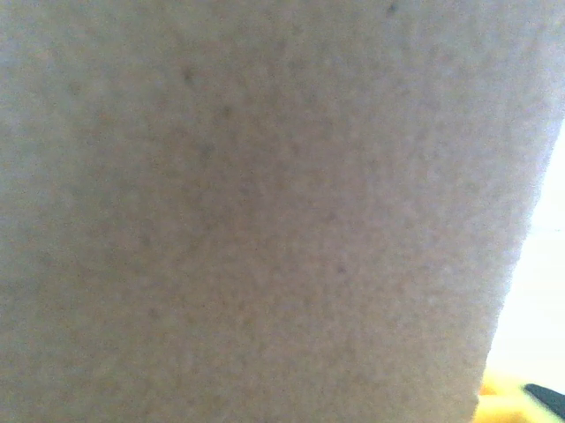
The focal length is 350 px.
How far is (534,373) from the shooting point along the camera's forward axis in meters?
0.18

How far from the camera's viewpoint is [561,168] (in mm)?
138

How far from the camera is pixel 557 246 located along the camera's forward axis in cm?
15.1

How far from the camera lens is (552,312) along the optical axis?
0.16 metres

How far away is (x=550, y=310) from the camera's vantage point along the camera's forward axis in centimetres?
16.3

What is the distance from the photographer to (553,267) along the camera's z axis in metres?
0.15
